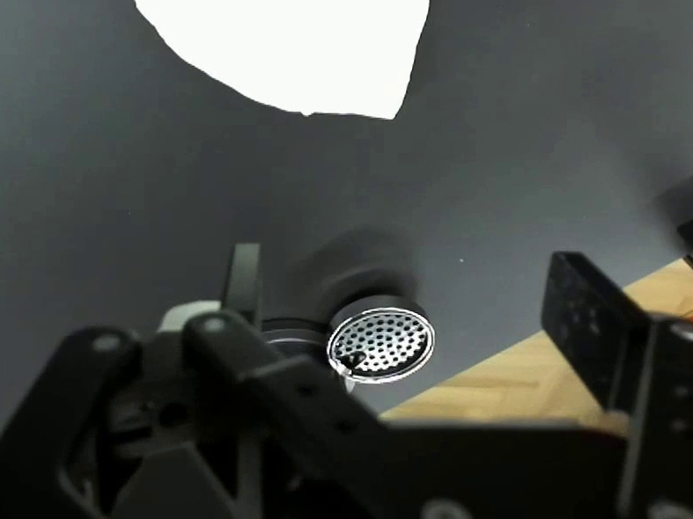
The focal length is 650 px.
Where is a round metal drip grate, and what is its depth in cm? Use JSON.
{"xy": [382, 344], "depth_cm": 54.2}
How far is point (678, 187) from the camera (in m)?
0.515
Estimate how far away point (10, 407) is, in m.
0.594
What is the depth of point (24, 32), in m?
0.392
